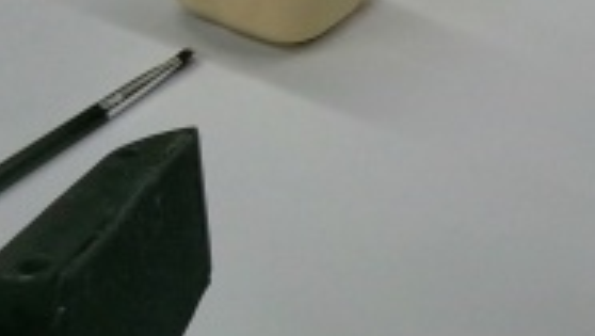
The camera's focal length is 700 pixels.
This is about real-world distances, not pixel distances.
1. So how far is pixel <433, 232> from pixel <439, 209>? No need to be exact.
distance from pixel <433, 232> to pixel <439, 209> is roughly 0.01 metres
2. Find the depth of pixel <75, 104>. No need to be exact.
Seen from the camera, pixel <75, 104> lies at a depth of 0.29 metres.
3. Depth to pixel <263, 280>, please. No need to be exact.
In camera coordinates, pixel <263, 280> has a depth of 0.22 metres.
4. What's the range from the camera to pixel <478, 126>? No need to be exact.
Pixel <478, 126> has a depth from the camera of 0.27 metres.
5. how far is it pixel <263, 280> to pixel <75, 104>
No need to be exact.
As the crow flies, pixel <263, 280> to pixel <75, 104> is 0.12 metres.
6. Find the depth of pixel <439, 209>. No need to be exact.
Pixel <439, 209> is at a depth of 0.23 metres.
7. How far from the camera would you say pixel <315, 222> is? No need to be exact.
The range from the camera to pixel <315, 222> is 0.23 metres.
